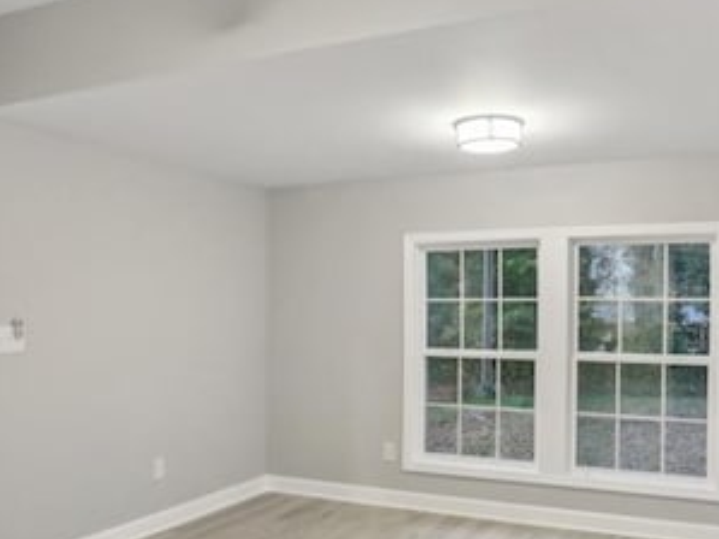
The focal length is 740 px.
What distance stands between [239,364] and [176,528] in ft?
4.19

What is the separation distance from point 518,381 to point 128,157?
290 cm

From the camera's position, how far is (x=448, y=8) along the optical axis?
256 cm

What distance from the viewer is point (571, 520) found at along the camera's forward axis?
15.0 feet

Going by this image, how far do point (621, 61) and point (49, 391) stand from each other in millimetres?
3225

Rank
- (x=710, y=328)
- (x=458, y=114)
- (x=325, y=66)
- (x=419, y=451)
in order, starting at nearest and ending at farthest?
(x=325, y=66) < (x=458, y=114) < (x=710, y=328) < (x=419, y=451)

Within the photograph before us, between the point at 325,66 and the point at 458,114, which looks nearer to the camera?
the point at 325,66

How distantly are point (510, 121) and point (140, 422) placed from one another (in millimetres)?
2812

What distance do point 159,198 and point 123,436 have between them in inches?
59.1

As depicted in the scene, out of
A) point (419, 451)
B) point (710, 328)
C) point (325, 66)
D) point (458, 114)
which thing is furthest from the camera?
point (419, 451)

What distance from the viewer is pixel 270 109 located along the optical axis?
3.57m

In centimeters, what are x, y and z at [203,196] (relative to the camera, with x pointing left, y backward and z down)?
(106, -513, -49)

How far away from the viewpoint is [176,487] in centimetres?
475

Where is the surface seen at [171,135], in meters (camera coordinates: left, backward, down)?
(1.01, -4.09, -0.71)

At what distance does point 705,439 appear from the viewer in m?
4.41

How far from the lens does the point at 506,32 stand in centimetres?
262

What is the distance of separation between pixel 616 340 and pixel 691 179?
42.7 inches

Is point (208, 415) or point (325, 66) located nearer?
point (325, 66)

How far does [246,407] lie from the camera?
5466mm

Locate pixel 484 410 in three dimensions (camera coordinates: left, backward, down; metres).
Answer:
(-0.89, -5.10, 1.00)

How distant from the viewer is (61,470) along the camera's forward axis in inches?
157

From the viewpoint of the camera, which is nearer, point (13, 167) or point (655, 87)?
point (655, 87)

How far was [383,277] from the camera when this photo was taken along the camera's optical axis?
17.5 feet
